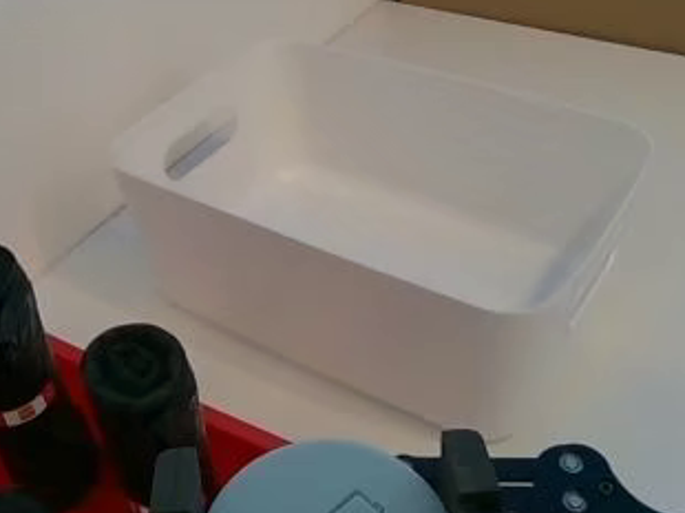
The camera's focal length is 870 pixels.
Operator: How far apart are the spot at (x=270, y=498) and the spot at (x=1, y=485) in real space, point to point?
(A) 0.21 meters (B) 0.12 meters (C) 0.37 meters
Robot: (C)
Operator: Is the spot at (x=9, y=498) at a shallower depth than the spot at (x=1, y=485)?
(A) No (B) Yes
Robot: (B)
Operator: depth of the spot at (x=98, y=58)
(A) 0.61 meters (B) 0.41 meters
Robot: (A)
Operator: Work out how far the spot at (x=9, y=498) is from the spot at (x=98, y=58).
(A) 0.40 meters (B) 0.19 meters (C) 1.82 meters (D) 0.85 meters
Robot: (A)
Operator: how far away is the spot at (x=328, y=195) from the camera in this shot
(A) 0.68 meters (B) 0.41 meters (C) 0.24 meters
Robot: (A)
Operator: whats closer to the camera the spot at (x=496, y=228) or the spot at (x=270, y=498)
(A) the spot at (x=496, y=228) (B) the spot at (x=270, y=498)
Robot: (B)
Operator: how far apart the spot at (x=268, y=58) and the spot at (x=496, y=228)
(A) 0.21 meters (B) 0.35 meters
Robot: (A)
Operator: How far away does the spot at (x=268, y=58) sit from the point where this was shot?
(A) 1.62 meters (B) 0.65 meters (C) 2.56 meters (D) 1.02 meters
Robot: (B)
